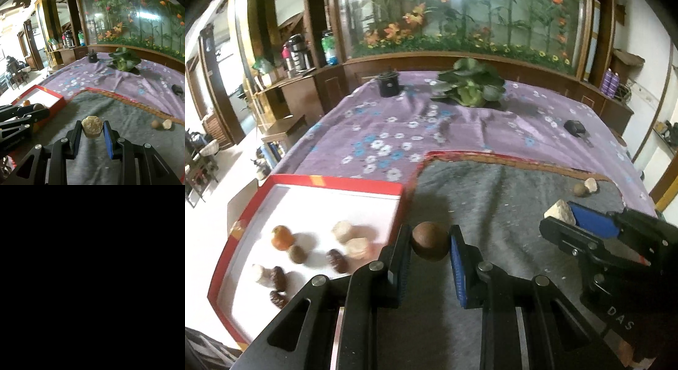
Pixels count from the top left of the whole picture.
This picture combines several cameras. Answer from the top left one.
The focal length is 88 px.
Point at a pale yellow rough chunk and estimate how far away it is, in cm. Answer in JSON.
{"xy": [92, 128], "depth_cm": 11.0}
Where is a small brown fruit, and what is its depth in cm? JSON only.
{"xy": [155, 124], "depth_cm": 15.8}
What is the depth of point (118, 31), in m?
0.919
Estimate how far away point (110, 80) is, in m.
0.346
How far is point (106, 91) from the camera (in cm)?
27.6
